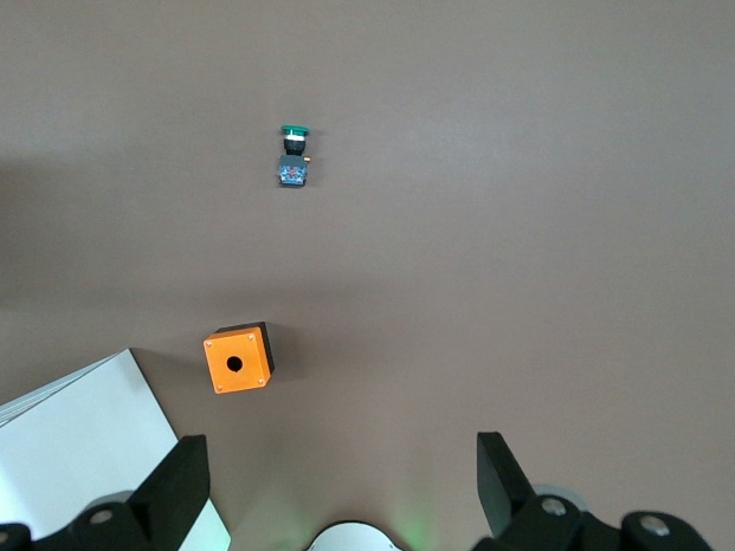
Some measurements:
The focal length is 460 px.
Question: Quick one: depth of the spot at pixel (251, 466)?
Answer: 28.4 inches.

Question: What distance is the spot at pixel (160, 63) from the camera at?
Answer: 24.5 inches.

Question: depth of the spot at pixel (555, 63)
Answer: 24.1 inches.

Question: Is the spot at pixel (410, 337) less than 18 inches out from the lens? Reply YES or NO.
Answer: NO.

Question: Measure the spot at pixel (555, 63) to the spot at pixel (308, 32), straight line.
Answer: 13.2 inches.

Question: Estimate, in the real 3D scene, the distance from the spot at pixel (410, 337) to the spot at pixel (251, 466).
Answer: 12.8 inches.

